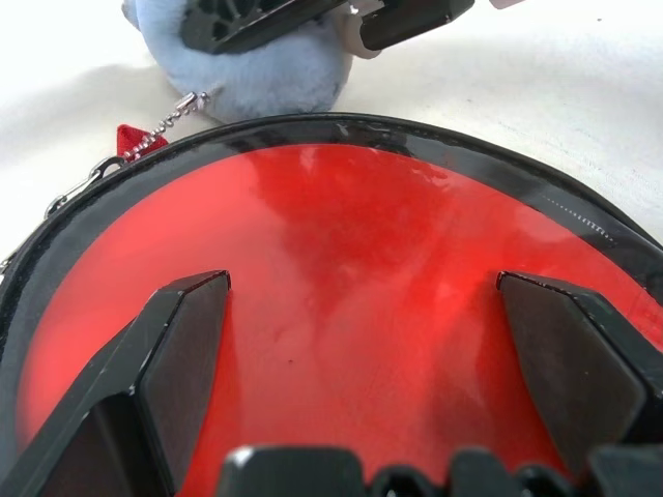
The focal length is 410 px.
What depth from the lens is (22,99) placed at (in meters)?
0.20

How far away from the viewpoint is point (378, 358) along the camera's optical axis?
9.7cm

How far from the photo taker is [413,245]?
0.12 metres

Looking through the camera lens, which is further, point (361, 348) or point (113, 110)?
point (113, 110)

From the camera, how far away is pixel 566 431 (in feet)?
0.25

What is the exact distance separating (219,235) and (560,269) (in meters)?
0.10

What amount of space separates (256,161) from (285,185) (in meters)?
0.01

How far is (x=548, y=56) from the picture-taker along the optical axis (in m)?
0.22

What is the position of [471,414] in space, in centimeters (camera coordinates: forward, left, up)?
(9.1, -3.1, -3.7)

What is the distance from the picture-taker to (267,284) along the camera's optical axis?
10.9 cm

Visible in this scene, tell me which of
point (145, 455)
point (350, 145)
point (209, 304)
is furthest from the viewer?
point (350, 145)

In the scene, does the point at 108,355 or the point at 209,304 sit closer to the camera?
the point at 108,355

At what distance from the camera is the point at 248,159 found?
0.462ft

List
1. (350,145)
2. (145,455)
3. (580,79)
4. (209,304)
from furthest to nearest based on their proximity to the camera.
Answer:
1. (580,79)
2. (350,145)
3. (209,304)
4. (145,455)

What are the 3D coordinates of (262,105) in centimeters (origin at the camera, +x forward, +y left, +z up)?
(15.6, 2.6, 5.6)

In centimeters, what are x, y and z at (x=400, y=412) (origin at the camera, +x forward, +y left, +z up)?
(8.9, -1.5, -3.6)

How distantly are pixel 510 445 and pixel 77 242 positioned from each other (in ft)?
0.40

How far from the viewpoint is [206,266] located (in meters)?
0.12

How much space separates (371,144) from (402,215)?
1.29 inches

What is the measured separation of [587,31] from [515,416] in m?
0.25

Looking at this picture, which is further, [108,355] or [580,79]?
[580,79]

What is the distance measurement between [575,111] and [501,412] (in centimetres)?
16.7

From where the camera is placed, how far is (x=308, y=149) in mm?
143
